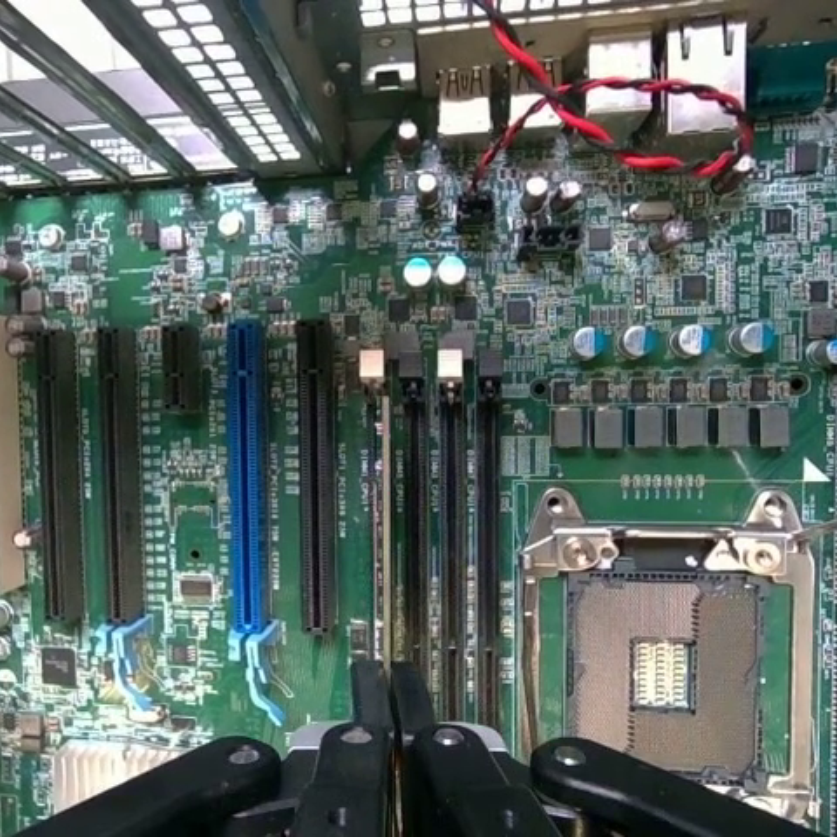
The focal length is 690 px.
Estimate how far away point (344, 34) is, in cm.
16.1
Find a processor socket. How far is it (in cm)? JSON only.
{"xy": [666, 653], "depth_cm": 19.0}
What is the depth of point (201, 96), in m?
0.149
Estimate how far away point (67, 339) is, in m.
0.213
